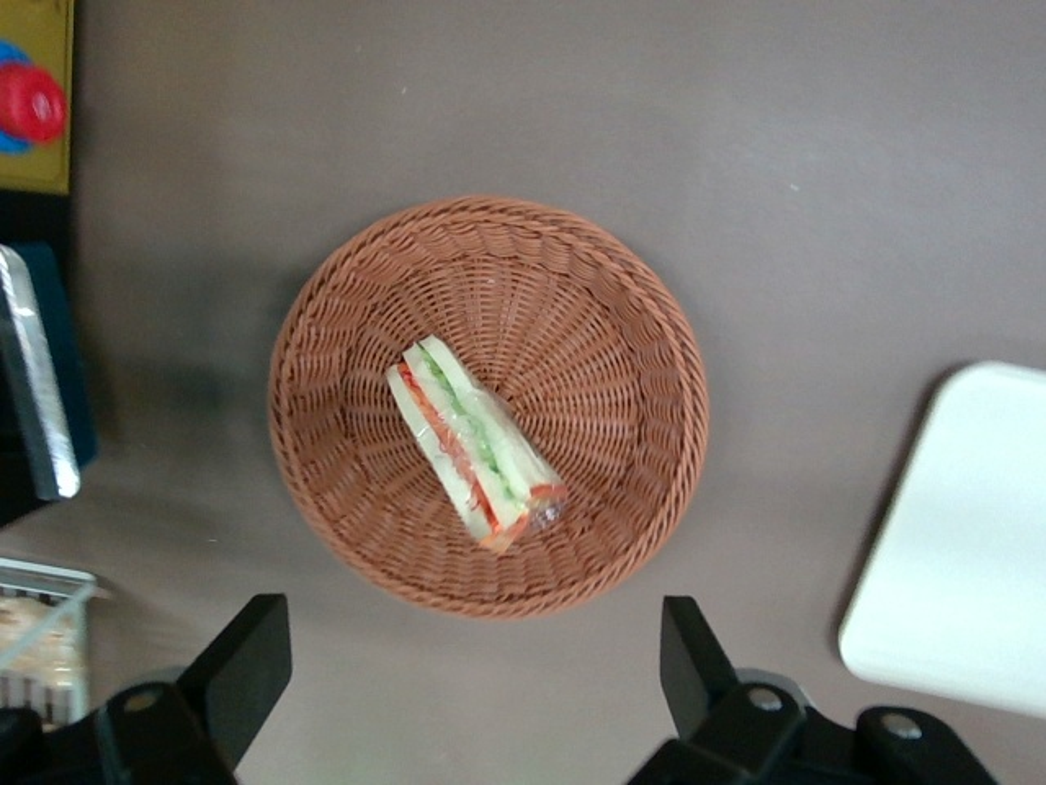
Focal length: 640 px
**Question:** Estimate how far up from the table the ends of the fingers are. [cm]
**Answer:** Approximately 31.0 centimetres.

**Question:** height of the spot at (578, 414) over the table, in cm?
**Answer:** Approximately 1.7 centimetres.

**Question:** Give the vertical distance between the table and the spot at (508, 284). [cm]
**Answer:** Approximately 1.5 centimetres.

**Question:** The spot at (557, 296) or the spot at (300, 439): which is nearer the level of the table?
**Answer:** The spot at (557, 296).

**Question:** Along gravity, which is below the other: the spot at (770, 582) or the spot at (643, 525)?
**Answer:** The spot at (770, 582).

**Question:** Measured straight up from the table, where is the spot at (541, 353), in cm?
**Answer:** Approximately 1.6 centimetres.

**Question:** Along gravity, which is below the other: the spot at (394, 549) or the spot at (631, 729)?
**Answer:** The spot at (631, 729).

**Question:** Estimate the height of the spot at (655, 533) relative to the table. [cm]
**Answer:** Approximately 5.9 centimetres.

